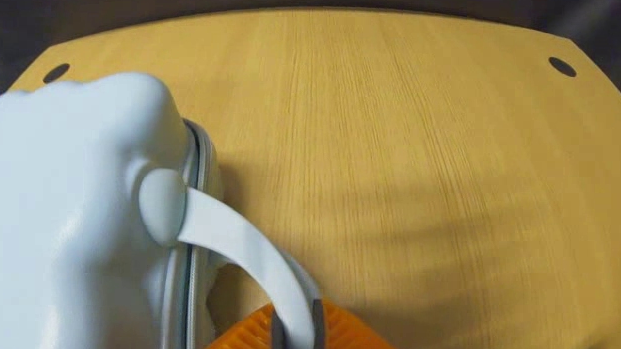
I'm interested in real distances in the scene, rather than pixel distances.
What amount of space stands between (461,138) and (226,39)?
31.9 cm

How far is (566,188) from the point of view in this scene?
23.5cm

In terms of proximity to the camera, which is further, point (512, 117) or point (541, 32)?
point (541, 32)

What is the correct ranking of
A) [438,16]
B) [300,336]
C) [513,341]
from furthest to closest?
[438,16] → [513,341] → [300,336]

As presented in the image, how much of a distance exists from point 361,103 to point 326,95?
36 millimetres

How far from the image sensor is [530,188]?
0.776 ft

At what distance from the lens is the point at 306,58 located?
1.129 feet

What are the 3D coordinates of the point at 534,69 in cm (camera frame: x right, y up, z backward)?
(31.3, 16.6, -34.4)

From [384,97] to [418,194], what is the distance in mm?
124

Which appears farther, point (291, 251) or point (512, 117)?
point (512, 117)

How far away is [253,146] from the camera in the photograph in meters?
0.267

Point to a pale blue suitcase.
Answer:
[36, 258]

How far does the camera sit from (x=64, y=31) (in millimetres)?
403

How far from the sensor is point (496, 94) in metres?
0.309

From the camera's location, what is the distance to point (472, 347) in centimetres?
16.6

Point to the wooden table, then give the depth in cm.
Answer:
(428,159), 25.7 cm

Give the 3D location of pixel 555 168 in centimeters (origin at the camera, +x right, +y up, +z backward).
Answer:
(24.2, 0.6, -24.8)

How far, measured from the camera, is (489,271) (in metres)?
0.197

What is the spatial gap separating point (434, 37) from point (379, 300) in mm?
380
